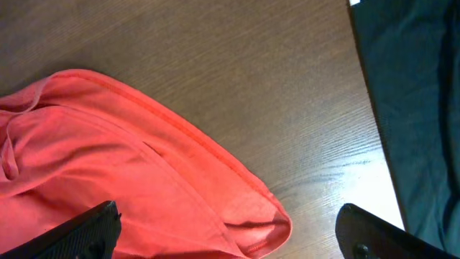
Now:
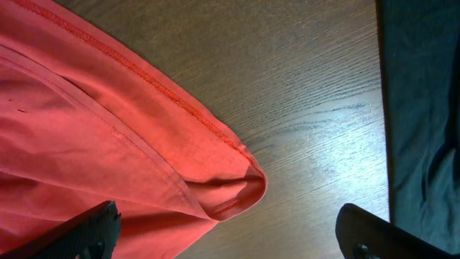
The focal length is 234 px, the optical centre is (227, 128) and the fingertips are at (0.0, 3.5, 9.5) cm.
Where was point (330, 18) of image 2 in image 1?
[333, 98]
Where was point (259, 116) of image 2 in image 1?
[283, 169]
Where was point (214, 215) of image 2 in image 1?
[248, 254]
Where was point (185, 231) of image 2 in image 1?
out of view
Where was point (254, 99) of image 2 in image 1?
[279, 157]
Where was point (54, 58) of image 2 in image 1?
[139, 129]
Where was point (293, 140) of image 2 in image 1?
[312, 190]
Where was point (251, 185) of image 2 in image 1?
[278, 228]
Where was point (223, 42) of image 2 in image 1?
[254, 116]
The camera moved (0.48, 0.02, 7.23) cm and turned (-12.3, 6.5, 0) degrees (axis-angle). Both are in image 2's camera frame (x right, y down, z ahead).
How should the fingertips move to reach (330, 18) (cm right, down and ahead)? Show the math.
Match in image 1: (333, 98)
Lens distortion: small
With the camera's turn undone = (333, 98) rotated by (12.3, -6.5, 0) degrees = (307, 47)
Parallax in y = 47 − 18 = 29 px
Pixels from centre = 47 − 128 = -81 px
Depth = (focal length × move down − pixels from centre × move ahead) ÷ parallax = (234 × 0.02 − (-81) × 7.23) ÷ 29 = (4.68 − (-585.63)) ÷ 29 = 590.31 ÷ 29 = 20.4 cm
Right of the camera ≈ 9.1 cm
Down from the camera ≈ -9.7 cm
Offset = (right, down, depth) − fingertips = (9.1, -9.7, 20.4) − (0.0, 3.5, 9.5) = (9.1, -13.2, 10.9) cm
Between the fingers? no
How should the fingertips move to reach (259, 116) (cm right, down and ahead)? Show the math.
Match in image 1: (283, 169)
Lens distortion: small
With the camera's turn undone = (283, 169) rotated by (12.3, -6.5, 0) degrees = (255, 118)
Parallax in x = 255 − 259 = -4 px, too small to triangulate
Estimated depth ≈ 22.3 cm
Right of the camera = (x − centre x) × depth ÷ focal length = (259 − 227) × 22.3 ÷ 234 = 3.0 cm
Down from the camera = (y − centre y) × depth ÷ focal length = (116 − 128) × 22.3 ÷ 234 = -1.1 cm
Offset = (right, down, depth) − fingertips = (3.0, -1.1, 22.3) − (0.0, 3.5, 9.5) = (3.0, -4.6, 12.8) cm
Between the fingers? no
